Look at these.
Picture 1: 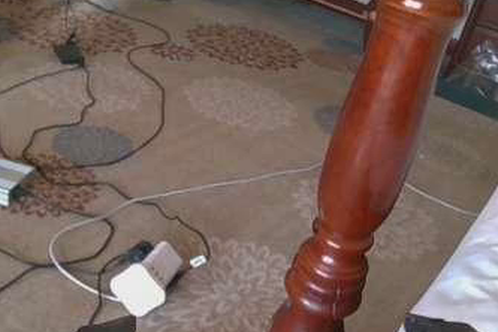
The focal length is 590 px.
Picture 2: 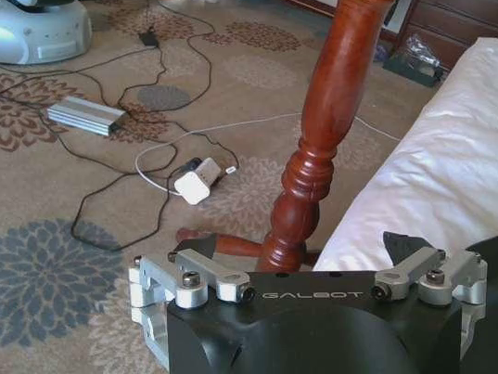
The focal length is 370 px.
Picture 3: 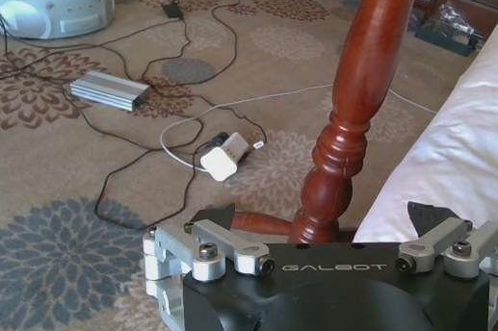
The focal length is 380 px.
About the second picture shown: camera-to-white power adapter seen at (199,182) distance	121 centimeters
